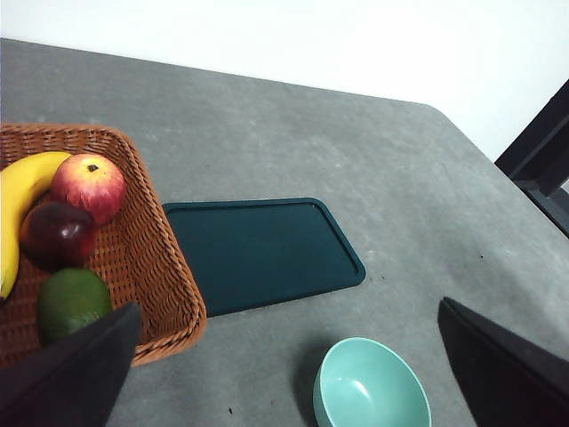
(1) Can you tell how much farther the camera is from the surface at (187, 84) than from the surface at (294, 404)?
1. 6.5 centimetres
2. 33.6 centimetres
3. 19.4 centimetres
4. 11.2 centimetres
Solution: 2
(2) Find the distance between the surface at (378, 63) and the camera.
1. 177.6 centimetres
2. 98.0 centimetres
Solution: 2
(3) Find out if the surface at (16, 98) is farther than 20 centimetres from the camera
1. Yes
2. No
Solution: 1
